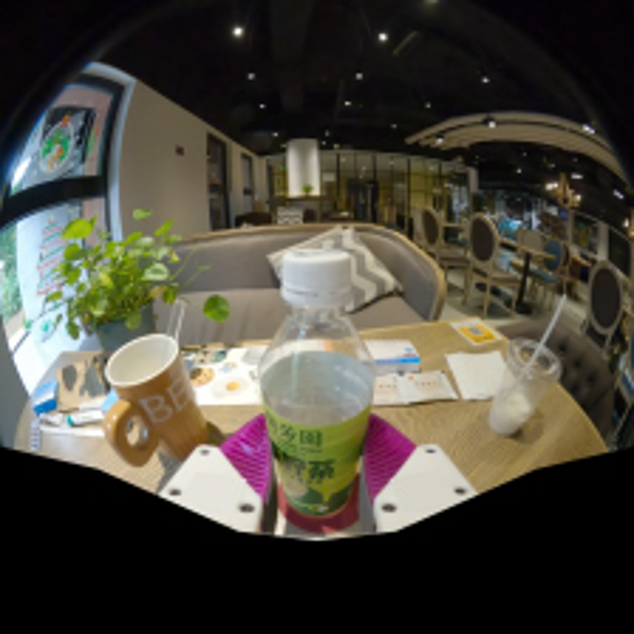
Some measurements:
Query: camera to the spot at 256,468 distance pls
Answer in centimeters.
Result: Roughly 8.3 cm
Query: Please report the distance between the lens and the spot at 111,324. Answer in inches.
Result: Roughly 11.2 in
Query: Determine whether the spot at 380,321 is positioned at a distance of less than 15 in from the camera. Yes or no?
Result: No
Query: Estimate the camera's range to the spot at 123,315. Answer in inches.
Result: Roughly 11.7 in
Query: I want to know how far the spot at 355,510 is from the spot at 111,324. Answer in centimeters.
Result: Roughly 41.4 cm
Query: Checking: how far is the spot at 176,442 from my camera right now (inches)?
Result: Roughly 8.0 in
